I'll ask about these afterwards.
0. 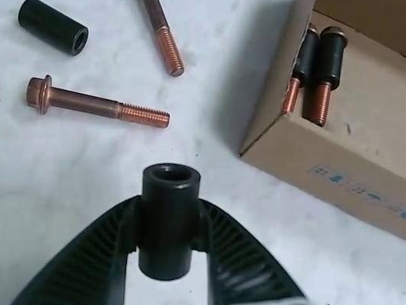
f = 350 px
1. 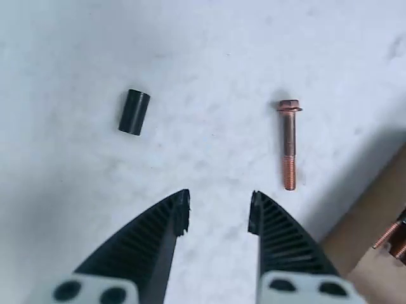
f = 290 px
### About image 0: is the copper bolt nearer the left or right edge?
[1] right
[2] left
[2] left

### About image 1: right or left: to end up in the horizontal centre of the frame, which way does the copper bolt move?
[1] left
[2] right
[1] left

